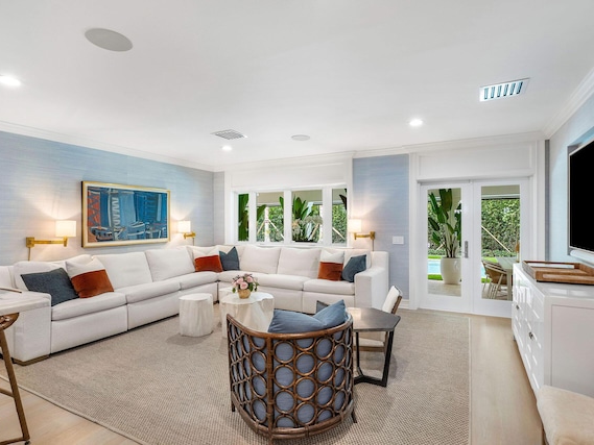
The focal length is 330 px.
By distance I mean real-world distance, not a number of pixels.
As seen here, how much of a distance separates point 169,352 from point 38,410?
1148 millimetres

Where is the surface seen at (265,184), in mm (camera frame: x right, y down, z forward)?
(-587, -717, 6342)

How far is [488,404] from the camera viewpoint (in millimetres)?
2408

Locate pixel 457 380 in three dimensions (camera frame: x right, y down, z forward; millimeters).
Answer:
(1364, 1343, 2745)

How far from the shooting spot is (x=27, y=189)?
413 centimetres

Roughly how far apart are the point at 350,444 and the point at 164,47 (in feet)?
9.13

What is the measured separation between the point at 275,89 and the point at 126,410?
2.74 metres

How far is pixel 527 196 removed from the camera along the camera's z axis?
435 centimetres

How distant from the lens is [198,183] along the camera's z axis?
6588 mm

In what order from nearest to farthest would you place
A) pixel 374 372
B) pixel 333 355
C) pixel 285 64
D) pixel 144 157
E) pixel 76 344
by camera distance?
1. pixel 333 355
2. pixel 285 64
3. pixel 374 372
4. pixel 76 344
5. pixel 144 157

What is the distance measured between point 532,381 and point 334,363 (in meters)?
1.64

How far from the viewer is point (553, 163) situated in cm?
378

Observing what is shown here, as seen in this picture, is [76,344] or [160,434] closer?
[160,434]

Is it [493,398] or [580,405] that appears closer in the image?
[580,405]

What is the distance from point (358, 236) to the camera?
533 cm

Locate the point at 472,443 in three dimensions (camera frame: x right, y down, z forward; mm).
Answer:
(1074, 1352, 1979)

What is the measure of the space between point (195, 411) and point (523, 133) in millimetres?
4741

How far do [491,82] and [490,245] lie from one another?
8.71ft

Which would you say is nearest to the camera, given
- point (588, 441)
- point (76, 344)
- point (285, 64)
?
point (588, 441)

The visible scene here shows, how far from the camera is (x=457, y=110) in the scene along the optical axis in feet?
11.0

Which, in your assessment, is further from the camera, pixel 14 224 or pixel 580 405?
pixel 14 224

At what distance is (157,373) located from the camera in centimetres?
298

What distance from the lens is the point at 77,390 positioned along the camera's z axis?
2696mm
